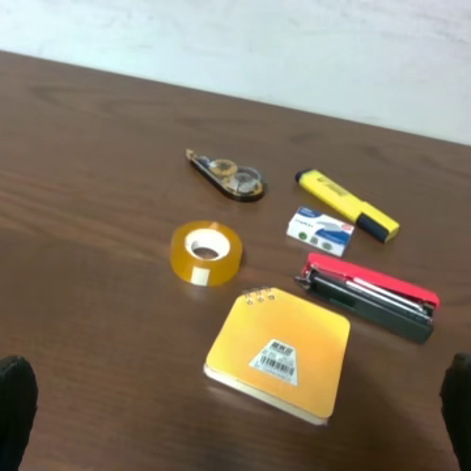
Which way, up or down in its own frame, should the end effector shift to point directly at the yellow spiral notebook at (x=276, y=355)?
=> Down.
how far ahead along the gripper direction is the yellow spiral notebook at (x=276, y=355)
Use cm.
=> Roughly 13.9 centimeters.
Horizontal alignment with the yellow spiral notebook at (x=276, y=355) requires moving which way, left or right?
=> Right.
